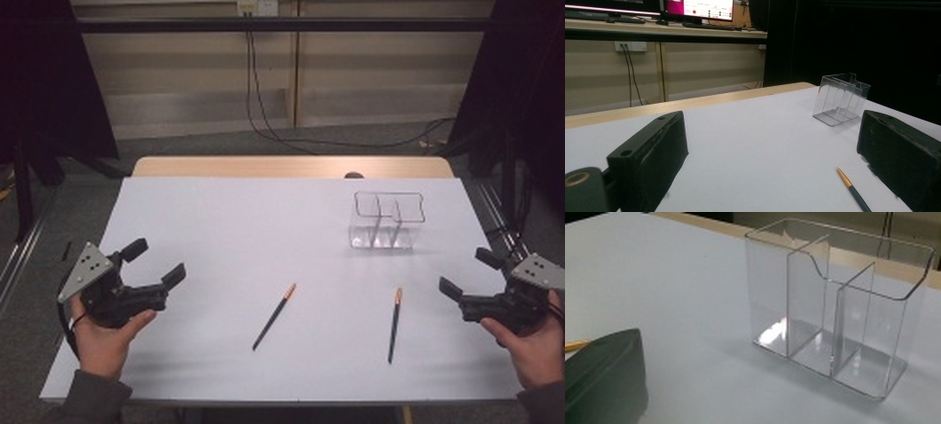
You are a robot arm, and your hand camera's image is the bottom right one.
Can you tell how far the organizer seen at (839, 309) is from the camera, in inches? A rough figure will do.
~9 in
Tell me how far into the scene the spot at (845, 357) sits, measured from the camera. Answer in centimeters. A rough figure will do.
~25 cm
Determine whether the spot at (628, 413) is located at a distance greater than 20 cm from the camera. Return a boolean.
false
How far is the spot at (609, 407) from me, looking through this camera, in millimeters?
~74 mm
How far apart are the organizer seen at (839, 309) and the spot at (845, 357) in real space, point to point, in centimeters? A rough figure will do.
~4 cm
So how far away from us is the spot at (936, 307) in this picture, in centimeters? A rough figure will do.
~35 cm
